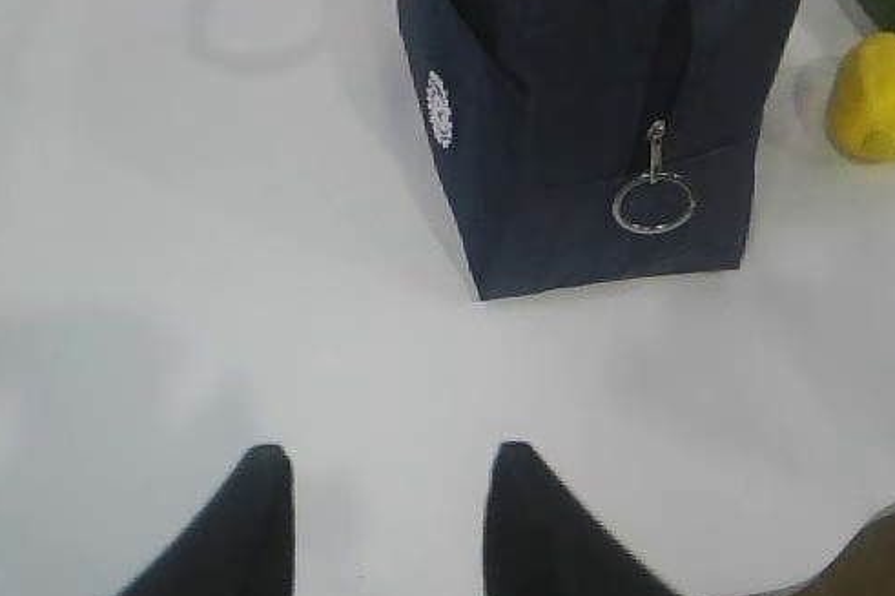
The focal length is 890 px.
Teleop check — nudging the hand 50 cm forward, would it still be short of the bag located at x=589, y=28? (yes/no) No
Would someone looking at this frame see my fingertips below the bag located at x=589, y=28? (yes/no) Yes.
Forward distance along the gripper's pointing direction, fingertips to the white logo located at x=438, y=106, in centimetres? Looks like 32.0 cm.
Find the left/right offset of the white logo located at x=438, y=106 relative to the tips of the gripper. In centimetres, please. Just about 2.7 cm to the right.
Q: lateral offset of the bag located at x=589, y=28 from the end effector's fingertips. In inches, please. From here, 2.9 in to the right.
